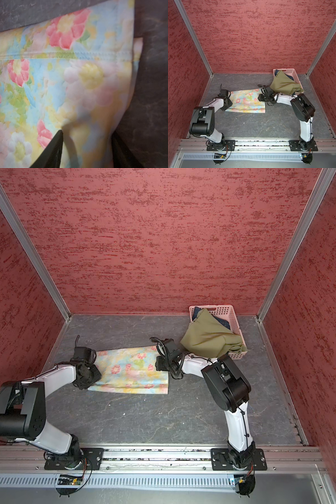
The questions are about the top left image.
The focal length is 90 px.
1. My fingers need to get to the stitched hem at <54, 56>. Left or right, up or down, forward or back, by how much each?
Head 1.1 in left, 2.6 in up and 1.3 in forward.
